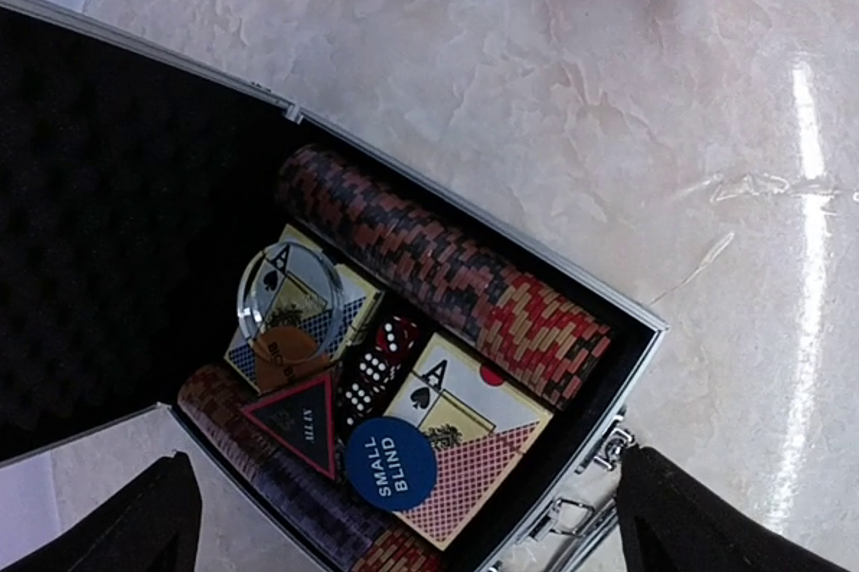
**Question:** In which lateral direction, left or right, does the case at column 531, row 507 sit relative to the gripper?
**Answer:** right

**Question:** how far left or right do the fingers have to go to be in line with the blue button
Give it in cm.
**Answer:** left 0.6 cm

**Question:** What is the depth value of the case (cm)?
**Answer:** 19.3 cm

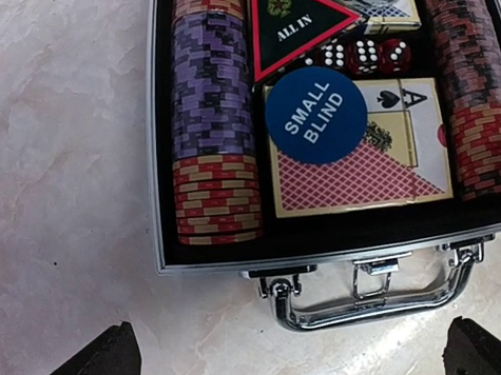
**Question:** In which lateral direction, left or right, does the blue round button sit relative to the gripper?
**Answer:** right

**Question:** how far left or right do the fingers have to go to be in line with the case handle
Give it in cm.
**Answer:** right 4.4 cm

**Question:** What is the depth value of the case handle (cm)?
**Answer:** 18.4 cm

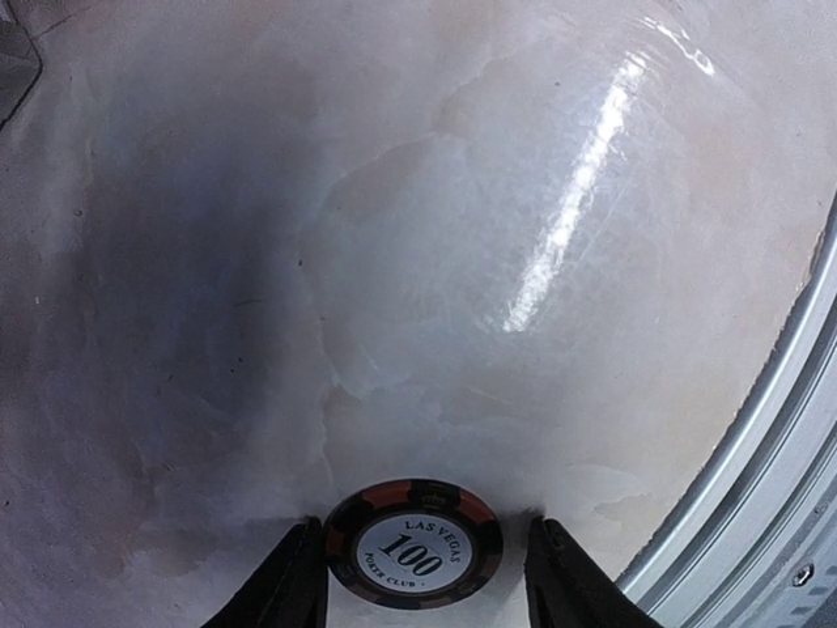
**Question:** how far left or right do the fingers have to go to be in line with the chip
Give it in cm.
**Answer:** left 0.3 cm

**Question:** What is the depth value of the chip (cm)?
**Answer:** 9.3 cm

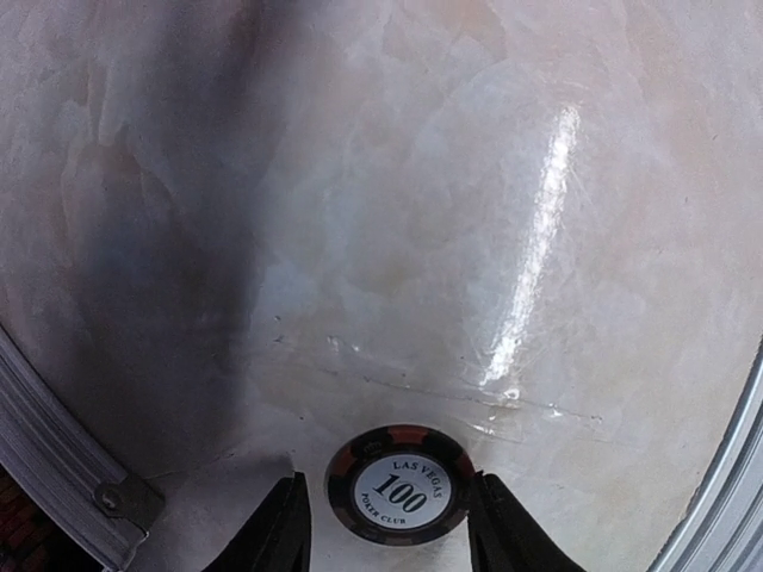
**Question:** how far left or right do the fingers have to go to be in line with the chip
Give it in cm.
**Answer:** right 0.3 cm

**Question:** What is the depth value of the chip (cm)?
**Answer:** 10.1 cm

